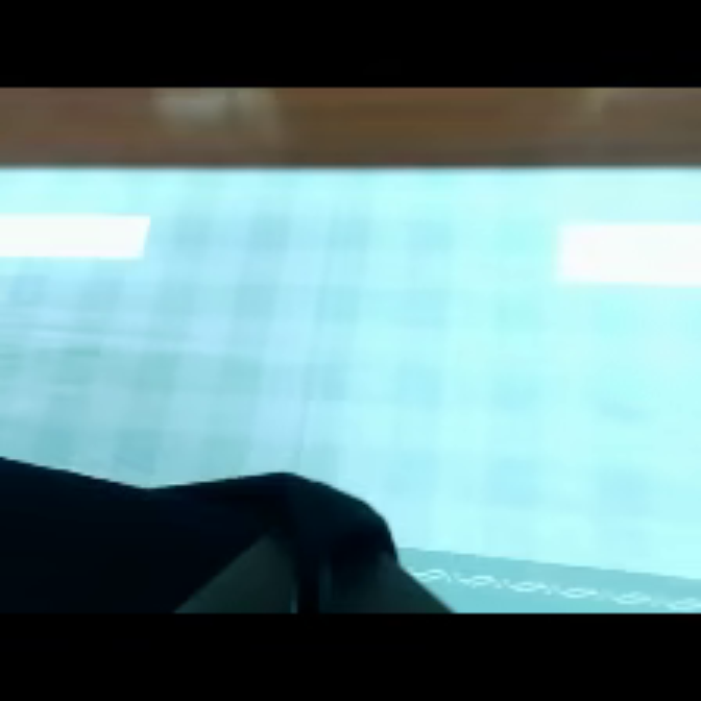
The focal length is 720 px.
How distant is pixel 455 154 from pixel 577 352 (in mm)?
234

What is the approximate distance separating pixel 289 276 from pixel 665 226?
1.101 feet

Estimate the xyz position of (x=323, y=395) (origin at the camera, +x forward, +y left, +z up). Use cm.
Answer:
(62.2, -1.7, -0.6)

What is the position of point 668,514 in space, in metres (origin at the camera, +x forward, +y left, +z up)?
(0.535, -0.271, -0.093)

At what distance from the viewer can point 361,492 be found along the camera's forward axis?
58.0 cm

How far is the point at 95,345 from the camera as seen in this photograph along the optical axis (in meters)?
0.679

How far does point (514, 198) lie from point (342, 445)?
0.288 meters

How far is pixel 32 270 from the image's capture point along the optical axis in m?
0.726

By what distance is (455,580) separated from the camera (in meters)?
0.540

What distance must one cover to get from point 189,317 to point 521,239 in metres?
0.313

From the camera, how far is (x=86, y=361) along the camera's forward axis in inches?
26.50

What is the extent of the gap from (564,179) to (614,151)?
0.051 m

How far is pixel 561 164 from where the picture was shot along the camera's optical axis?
67.7cm

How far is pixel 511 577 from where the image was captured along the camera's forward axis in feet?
1.754

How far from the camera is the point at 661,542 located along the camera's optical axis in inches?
20.78

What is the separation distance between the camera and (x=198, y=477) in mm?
609

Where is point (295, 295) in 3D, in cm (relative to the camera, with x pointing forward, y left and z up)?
(66.5, 0.8, 8.7)

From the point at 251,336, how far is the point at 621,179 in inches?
14.46
